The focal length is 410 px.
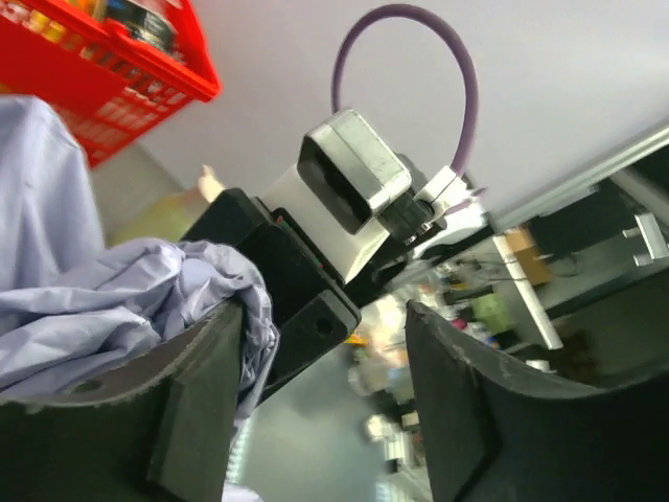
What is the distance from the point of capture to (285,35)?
2.142 ft

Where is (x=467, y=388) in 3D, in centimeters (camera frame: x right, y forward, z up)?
(2.3, 7.2, -2.4)

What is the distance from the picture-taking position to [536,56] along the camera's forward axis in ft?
2.158

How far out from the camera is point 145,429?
6.2cm

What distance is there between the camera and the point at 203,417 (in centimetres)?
8.9

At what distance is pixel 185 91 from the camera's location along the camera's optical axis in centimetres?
49.2

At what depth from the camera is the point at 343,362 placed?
92.9 centimetres

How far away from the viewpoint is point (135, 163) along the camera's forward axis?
2.262 feet

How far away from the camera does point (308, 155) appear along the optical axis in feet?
0.574

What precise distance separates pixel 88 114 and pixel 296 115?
0.336 meters

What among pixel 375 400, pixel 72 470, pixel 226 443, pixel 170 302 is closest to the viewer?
pixel 72 470

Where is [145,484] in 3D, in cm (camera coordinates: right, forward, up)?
(-3.1, 6.7, -3.8)

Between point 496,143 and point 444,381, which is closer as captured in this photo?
point 444,381

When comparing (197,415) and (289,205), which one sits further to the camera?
(289,205)

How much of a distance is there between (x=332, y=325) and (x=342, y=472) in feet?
2.137

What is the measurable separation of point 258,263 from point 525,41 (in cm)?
66.6

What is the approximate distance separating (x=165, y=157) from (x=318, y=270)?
67.3 cm
